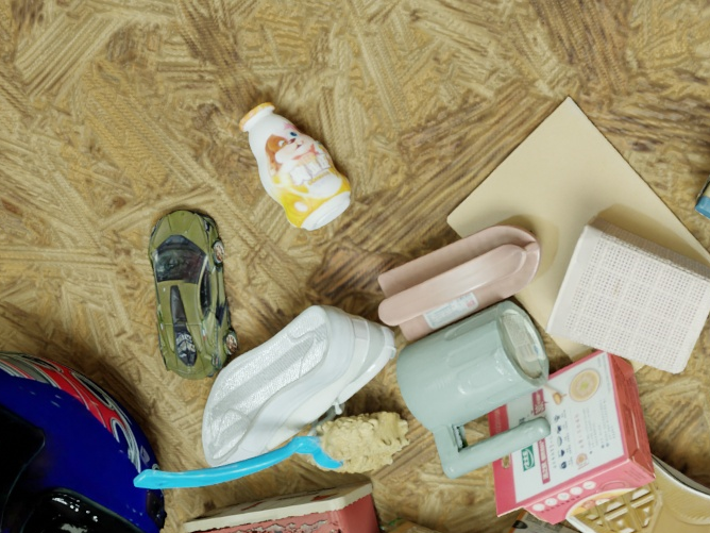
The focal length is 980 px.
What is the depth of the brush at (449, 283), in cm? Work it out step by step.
Edges: (378, 315), (538, 244)
True size across the view ≈ 14.6 cm
Size in pixels = √((538 - 378)² + (315 - 244)²) = 175 px
Distance = focal length · true size / size in pixels = 980 · 14.6 / 175 = 81.8 cm
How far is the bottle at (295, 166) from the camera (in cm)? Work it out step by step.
Edges: (248, 111), (334, 220)
True size across the view ≈ 11.9 cm
Size in pixels = √((334 - 248)² + (220 - 111)²) = 139 px
Distance = focal length · true size / size in pixels = 980 · 11.9 / 139 = 83.9 cm
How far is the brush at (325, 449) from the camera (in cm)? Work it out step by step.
Edges: (139, 473), (407, 443)
True size across the view ≈ 22.6 cm
Size in pixels = √((407 - 139)² + (473 - 443)²) = 270 px
Distance = focal length · true size / size in pixels = 980 · 22.6 / 270 = 82.0 cm
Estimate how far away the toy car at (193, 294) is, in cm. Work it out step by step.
Edges: (180, 209), (204, 378)
True size across the view ≈ 15.9 cm
Size in pixels = √((204 - 180)² + (378 - 209)²) = 171 px
Distance = focal length · true size / size in pixels = 980 · 15.9 / 171 = 91.1 cm
